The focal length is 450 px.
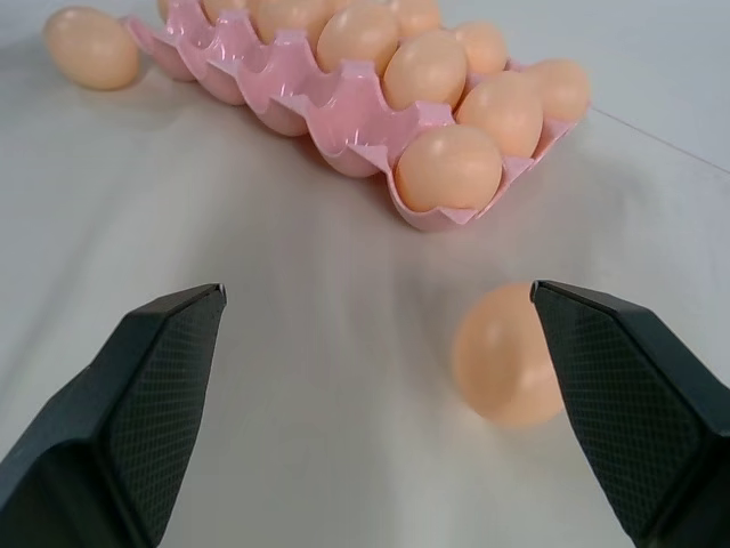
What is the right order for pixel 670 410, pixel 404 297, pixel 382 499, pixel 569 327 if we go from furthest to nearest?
1. pixel 404 297
2. pixel 382 499
3. pixel 569 327
4. pixel 670 410

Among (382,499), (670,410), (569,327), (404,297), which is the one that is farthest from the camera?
(404,297)

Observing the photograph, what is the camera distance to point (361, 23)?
0.227 m

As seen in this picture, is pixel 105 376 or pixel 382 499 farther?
pixel 382 499

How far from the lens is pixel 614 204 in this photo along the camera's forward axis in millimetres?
237

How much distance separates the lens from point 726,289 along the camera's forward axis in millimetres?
200

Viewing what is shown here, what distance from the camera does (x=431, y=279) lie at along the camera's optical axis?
19.6 centimetres

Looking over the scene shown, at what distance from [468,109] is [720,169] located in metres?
0.174

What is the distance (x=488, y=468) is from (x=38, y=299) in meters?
0.173

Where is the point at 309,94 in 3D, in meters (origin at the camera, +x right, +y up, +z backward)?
(-0.025, 0.092, -0.231)

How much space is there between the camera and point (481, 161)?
0.179 metres

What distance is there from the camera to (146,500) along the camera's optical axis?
0.211 feet

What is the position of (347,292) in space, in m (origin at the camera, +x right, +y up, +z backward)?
(-0.005, -0.008, -0.187)

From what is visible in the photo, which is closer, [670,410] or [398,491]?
[670,410]

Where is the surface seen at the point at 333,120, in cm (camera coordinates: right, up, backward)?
(-1.2, 7.6, -22.3)

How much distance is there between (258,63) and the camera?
239mm

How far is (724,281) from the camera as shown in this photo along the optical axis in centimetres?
20.3

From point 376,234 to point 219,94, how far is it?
118 mm

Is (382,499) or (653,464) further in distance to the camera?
(382,499)

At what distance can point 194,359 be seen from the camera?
3.31 inches

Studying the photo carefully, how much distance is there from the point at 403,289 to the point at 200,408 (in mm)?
116

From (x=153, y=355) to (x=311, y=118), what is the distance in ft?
0.536

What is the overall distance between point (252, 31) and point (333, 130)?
0.077m
